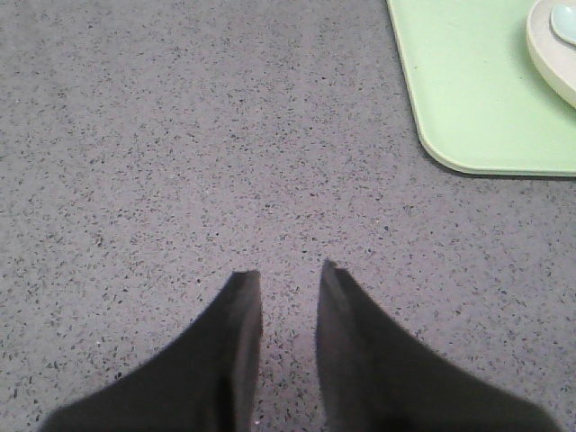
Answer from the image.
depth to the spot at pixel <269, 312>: 247 mm
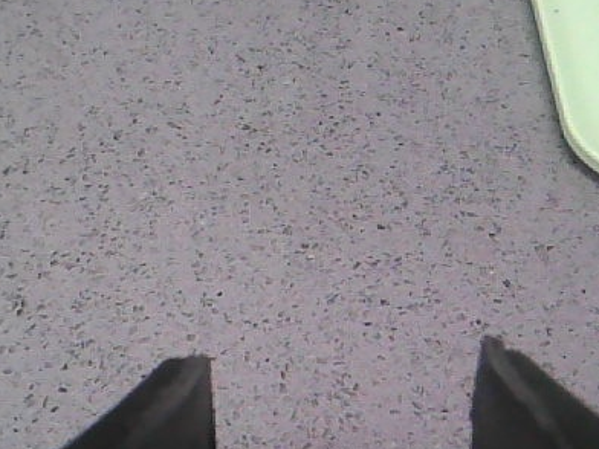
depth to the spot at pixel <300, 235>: 290 mm
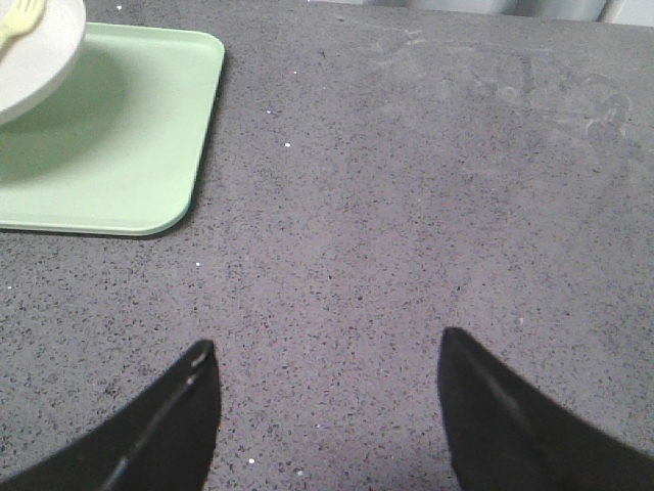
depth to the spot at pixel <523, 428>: 74 mm
